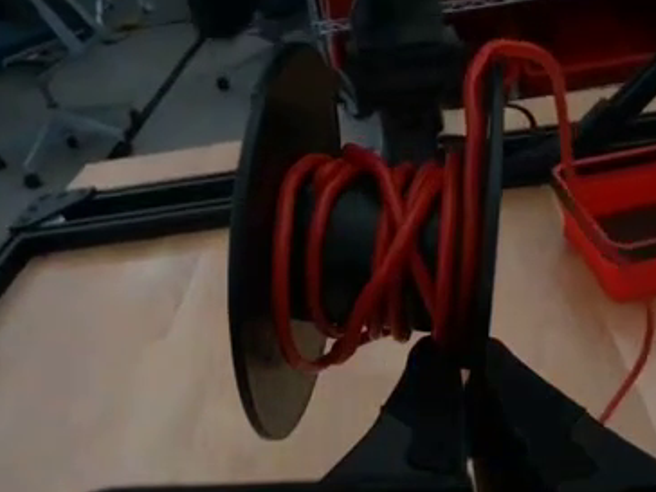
**Question:** Quick one: depth of the black spool at pixel (352, 240)?
**Answer:** 0.116 m

**Question:** Which of the spot at (267, 29) or the spot at (512, 134) is the shorter distance from the camera?
**Answer:** The spot at (512, 134)

**Question:** distance camera the spot at (620, 395)
**Answer:** 0.303 m

